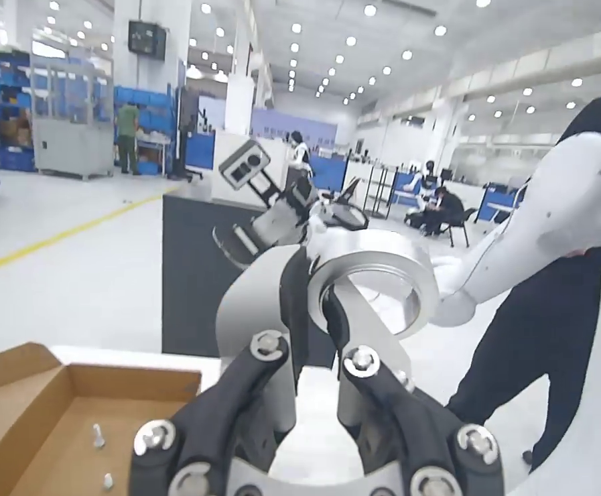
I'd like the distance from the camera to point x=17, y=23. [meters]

5.4

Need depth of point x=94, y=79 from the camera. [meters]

5.0

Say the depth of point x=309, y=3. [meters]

6.5

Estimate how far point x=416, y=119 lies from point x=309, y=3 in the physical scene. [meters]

3.2

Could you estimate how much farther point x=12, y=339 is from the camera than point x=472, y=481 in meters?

1.5

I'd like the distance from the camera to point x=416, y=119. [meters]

7.2

